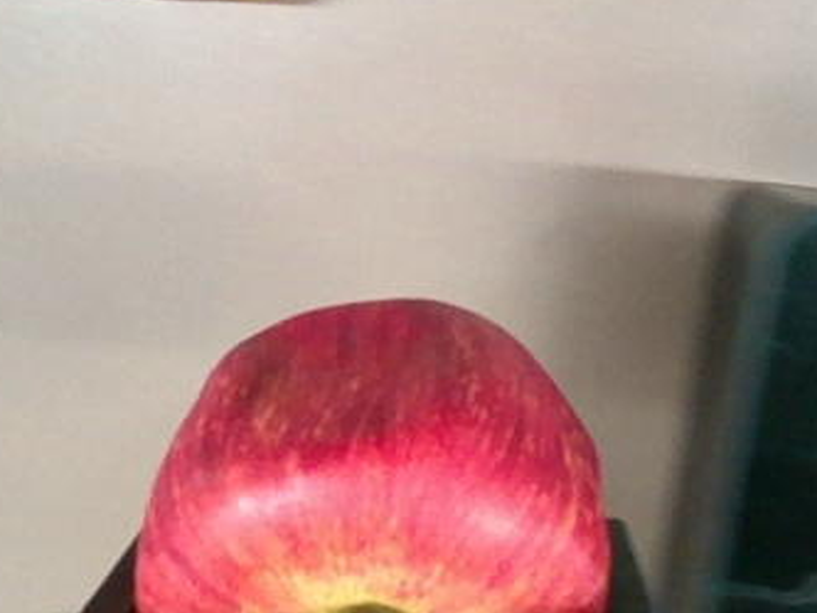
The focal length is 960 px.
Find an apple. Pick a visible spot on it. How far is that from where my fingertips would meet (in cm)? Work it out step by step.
Where the fingertips would meet: at (383, 592), depth ≈ 16.4 cm
Apple: at (372, 567), depth ≈ 11.2 cm
Ahead = object depth - fingertip depth = 11.2 - 16.4 = -5.2 cm
Right of the fingertips ≈ 0.2 cm
Down from the fingertips ≈ -2.3 cm
Straight-line distance = sqrt(ahead^2 + right^2 + down^2) = sqrt((-5.2)^2 + 0.2^2 + (-2.3)^2) = 5.7 cm
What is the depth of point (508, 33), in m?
0.336
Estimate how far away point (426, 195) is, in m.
0.352
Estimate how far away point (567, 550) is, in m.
0.118
